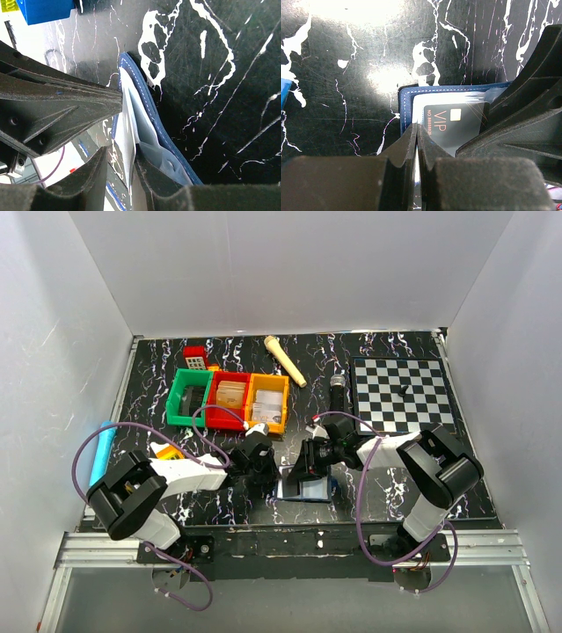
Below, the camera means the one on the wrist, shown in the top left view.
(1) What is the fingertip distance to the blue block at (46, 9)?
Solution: 5.0 inches.
